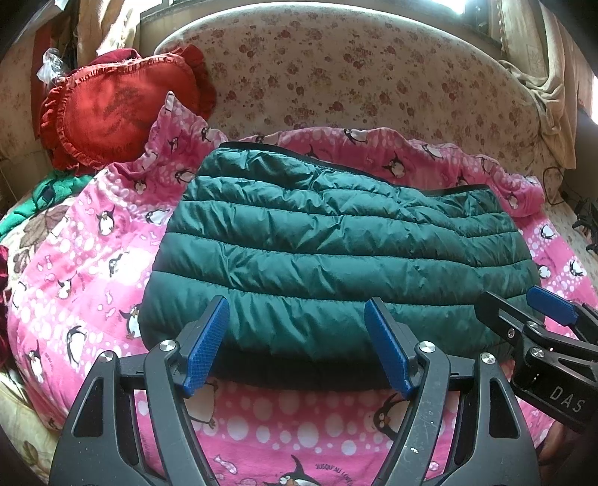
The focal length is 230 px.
Out of the spot at pixel (439, 216) and the green puffer jacket @ (336, 254), which is closer in?
green puffer jacket @ (336, 254)

Which of the spot at pixel (167, 281) or the spot at pixel (409, 365) is the shorter distance from the camera?
spot at pixel (409, 365)

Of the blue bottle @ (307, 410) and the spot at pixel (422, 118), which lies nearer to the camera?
not in frame

